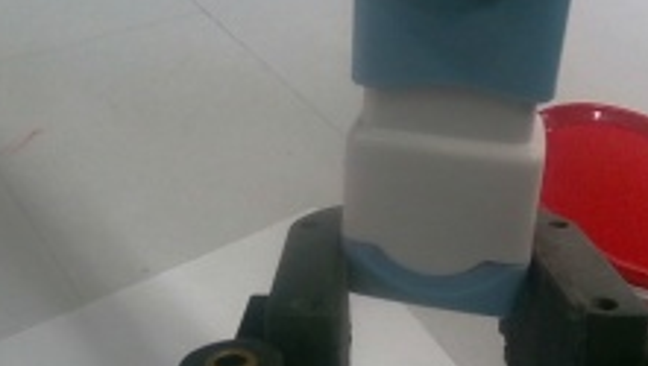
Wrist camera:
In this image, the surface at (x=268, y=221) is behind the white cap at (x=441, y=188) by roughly 4 inches.
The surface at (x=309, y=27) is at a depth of 10 inches.
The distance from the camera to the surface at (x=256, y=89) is 8 inches.
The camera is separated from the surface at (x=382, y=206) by 3 inches.
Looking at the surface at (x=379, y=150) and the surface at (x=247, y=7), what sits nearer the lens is the surface at (x=379, y=150).
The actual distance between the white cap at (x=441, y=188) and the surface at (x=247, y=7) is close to 8 inches.
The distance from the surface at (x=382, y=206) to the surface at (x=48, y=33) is 7 inches.
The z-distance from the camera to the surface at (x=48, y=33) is 9 inches.
